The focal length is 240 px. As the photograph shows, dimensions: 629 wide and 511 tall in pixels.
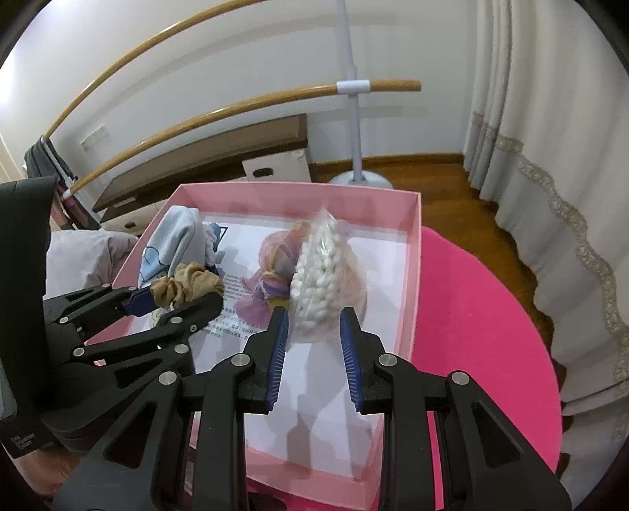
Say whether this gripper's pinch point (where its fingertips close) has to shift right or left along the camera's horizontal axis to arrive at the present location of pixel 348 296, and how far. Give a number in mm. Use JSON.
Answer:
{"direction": "right", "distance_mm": 23}

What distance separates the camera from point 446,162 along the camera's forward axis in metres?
1.353

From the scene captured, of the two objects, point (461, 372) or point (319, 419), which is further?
point (319, 419)

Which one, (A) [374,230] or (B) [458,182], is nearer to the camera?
(A) [374,230]

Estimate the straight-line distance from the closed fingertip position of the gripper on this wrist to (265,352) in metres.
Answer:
0.048

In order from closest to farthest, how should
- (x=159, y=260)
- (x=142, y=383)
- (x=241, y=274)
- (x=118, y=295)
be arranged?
(x=142, y=383) → (x=118, y=295) → (x=159, y=260) → (x=241, y=274)

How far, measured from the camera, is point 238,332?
0.629 ft

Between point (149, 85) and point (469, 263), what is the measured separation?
1.529m

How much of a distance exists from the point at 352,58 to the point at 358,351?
3.347 ft

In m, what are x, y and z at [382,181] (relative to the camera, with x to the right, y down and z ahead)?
(0.380, -0.388, 1.216)

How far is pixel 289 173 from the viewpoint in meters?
1.073

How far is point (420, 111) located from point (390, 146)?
0.300m

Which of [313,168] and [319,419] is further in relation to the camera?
[313,168]

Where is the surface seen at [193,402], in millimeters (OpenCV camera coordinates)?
(-38, 48, 62)

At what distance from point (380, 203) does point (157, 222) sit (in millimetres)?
253

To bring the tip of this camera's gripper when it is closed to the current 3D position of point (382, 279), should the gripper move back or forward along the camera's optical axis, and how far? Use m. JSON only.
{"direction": "forward", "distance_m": 0.072}

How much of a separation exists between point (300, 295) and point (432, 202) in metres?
1.260

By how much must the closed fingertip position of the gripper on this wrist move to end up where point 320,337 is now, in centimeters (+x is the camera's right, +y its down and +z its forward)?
(0.5, 1.6, 1.9)

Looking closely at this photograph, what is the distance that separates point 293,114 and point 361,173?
481mm

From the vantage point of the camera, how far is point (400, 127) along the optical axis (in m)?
1.203

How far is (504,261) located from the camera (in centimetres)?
89.3

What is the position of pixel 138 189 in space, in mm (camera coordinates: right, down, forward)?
(-946, -360, 1058)

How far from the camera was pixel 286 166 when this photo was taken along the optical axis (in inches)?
40.92

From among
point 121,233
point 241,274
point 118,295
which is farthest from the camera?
point 121,233

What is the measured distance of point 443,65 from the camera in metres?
0.833

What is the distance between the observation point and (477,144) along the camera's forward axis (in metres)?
1.008

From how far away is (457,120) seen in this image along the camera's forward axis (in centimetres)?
110.2
